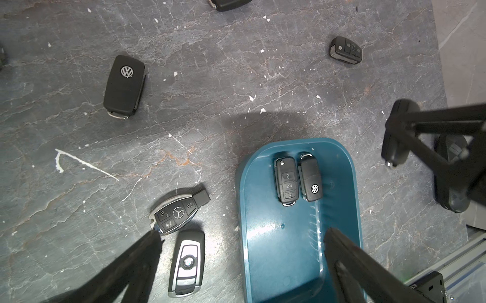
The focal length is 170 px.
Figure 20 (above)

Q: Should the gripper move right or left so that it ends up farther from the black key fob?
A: right
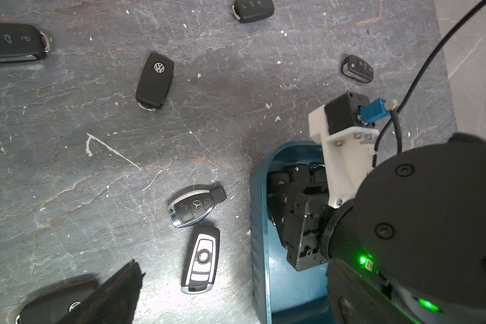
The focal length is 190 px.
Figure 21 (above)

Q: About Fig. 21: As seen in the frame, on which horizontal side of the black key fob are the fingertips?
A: right
